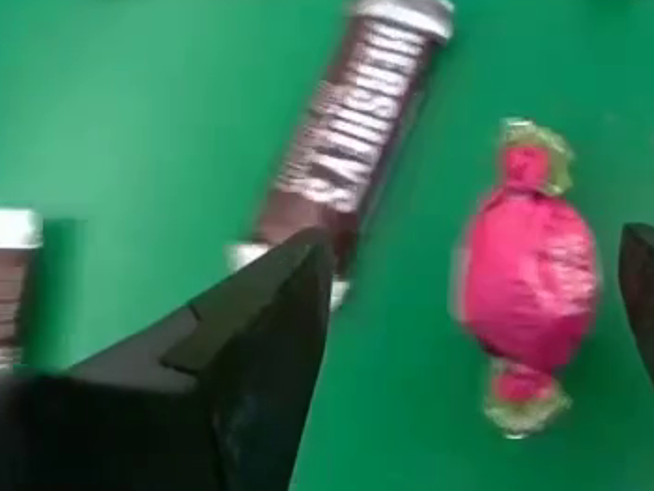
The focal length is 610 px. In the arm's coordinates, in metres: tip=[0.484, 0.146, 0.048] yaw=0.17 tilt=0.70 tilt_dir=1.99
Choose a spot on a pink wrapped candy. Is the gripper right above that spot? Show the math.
Pink wrapped candy: at (526, 275)
Where the gripper would land: (485, 279)
Error right in the image ≈ 0.009 m
Error up in the image ≈ 0.000 m
Image right, in the arm's axes = (cos(yaw), sin(yaw)) = (cos(0.17), sin(0.17)) = (0.986, 0.169)
Image up, in the arm's axes = (-sin(yaw), cos(yaw)) = (-0.169, 0.986)
Move = error right · image right + error up · image up = 0.009 · (0.986, 0.169) + 0.000 · (-0.169, 0.986) = (0.009, 0.002) m
New position = tip + move = (0.484, 0.146) + (0.009, 0.002) = (0.493, 0.148) m
Distance to move = √(0.009² + 0.002²) = 0.009 m
Lined up (within 0.02 m)? 0.009 < 0.02, so yes
